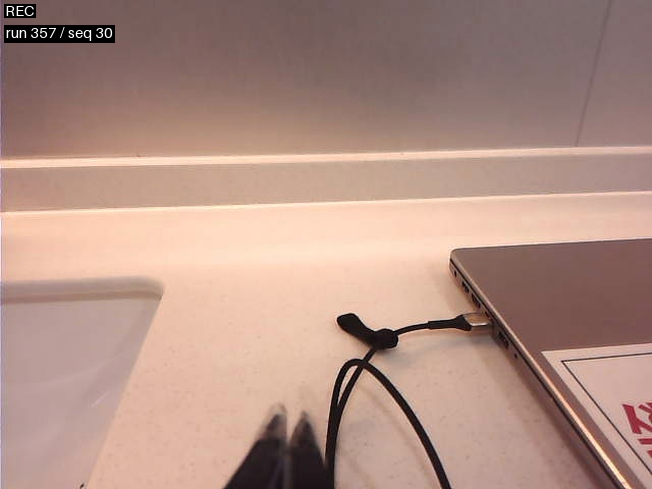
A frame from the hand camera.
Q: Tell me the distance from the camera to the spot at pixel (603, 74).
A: 50.9 cm
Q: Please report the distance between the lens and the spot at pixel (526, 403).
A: 25.5 cm
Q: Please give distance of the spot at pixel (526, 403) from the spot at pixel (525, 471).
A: 4.5 cm
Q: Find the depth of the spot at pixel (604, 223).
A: 47.7 cm
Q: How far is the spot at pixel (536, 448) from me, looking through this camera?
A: 22.9 cm
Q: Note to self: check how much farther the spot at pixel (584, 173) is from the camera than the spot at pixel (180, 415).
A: 29.6 cm
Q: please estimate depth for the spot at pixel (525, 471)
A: 21.7 cm
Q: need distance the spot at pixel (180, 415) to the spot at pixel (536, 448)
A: 18.3 cm
